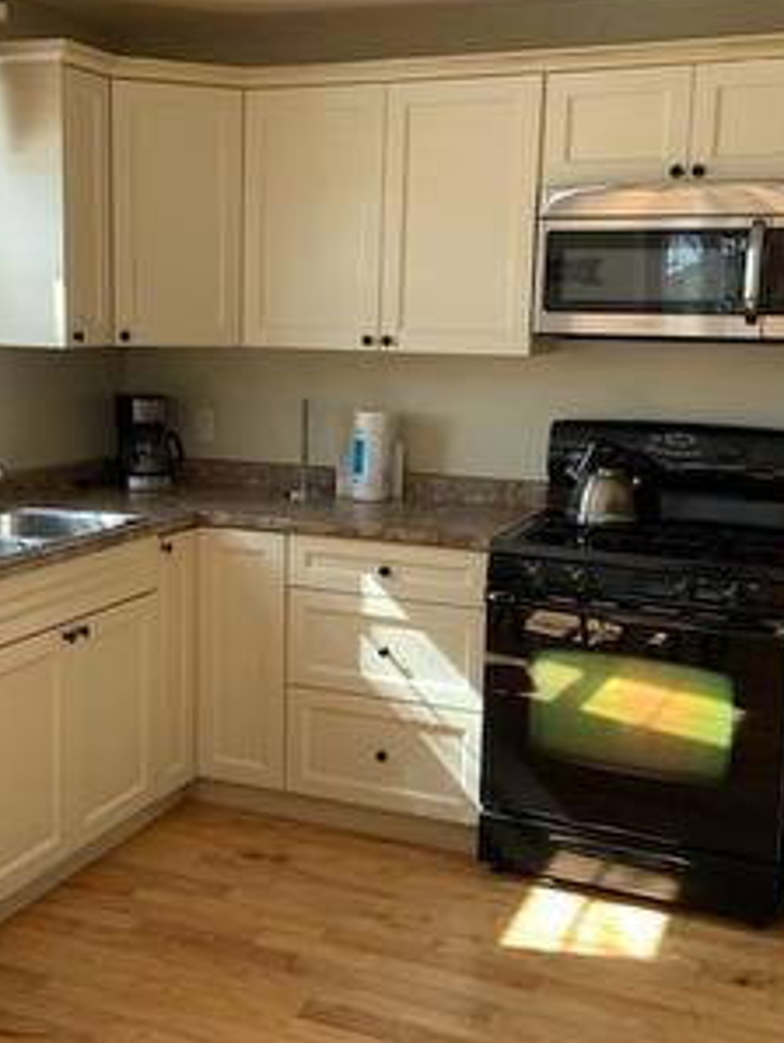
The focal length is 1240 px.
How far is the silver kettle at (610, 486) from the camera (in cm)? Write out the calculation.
Opposite edges: (595, 443), (595, 527)
Physical size ≈ 24.0 cm
Size in the image = 527 - 443 = 84 px
Depth = focal length × physical size / size in the image = 1240 × 24.0 / 84 = 354.3 cm
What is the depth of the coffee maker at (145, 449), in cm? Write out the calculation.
Opposite edges: (147, 392), (152, 492)
Physical size ≈ 33.9 cm
Size in the image = √((152 - 147)² + (492 - 392)²) = 100 px
Depth = focal length × physical size / size in the image = 1240 × 33.9 / 100 = 420.4 cm
